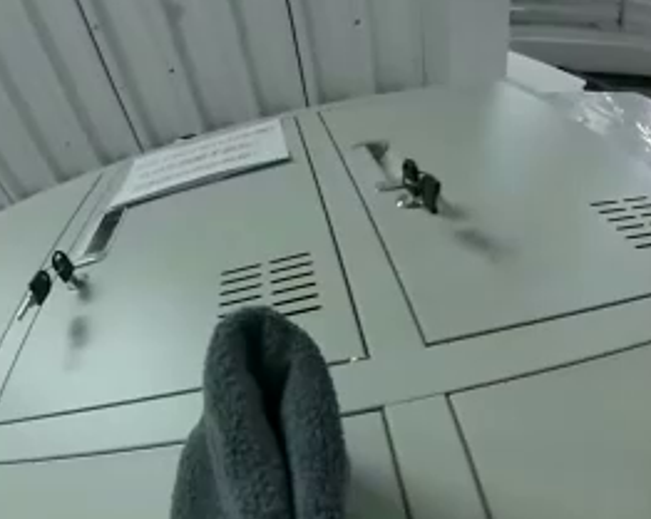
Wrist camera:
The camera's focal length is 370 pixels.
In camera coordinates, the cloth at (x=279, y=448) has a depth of 9 centimetres.
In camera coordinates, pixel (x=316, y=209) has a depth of 32 centimetres.
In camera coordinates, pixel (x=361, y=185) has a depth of 34 centimetres.
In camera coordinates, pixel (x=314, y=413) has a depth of 10 centimetres.
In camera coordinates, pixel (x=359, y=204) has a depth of 31 centimetres.
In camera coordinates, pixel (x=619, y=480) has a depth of 12 centimetres.
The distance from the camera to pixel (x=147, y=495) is 14 centimetres.
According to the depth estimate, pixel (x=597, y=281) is 21 centimetres from the camera.
